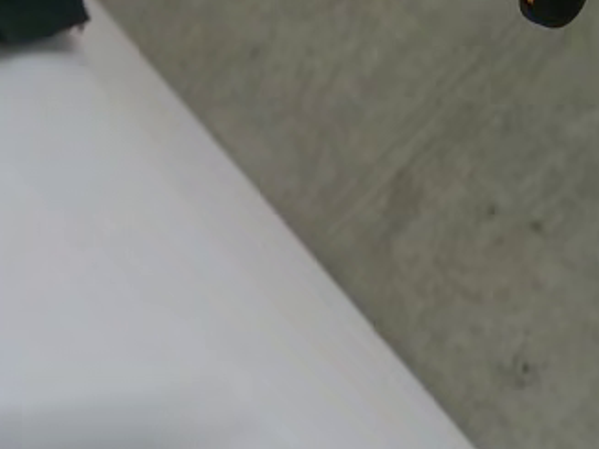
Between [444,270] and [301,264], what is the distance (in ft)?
0.420

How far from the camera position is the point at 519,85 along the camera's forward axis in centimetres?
64.4

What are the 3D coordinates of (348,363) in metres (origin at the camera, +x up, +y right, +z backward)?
(-0.106, 0.037, -0.566)

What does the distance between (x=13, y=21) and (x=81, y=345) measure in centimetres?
31.8

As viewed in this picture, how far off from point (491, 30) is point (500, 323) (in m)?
0.262

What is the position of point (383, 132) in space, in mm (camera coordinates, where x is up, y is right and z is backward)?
(89, 80, -701)

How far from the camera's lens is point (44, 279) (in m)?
0.352

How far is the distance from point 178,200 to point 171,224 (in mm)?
51

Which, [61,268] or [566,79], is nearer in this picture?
[61,268]

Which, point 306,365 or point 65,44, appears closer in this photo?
point 306,365

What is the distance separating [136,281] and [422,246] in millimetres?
327

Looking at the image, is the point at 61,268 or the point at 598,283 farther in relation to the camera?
the point at 598,283

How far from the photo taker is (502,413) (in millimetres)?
622

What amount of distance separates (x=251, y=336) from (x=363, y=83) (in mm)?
338

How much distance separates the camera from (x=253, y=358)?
1.475 ft

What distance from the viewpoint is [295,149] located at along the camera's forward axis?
746mm

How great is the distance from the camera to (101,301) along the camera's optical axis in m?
0.375

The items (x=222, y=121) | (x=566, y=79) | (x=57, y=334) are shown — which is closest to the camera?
(x=57, y=334)

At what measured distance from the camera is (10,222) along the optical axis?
36.8 centimetres

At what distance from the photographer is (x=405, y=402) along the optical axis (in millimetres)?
588

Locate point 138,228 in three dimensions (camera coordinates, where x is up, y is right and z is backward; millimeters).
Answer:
(-2, -107, -473)

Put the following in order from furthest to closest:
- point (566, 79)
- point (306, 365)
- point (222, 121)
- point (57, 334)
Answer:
point (222, 121)
point (566, 79)
point (306, 365)
point (57, 334)

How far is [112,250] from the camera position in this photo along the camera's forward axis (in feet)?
1.395
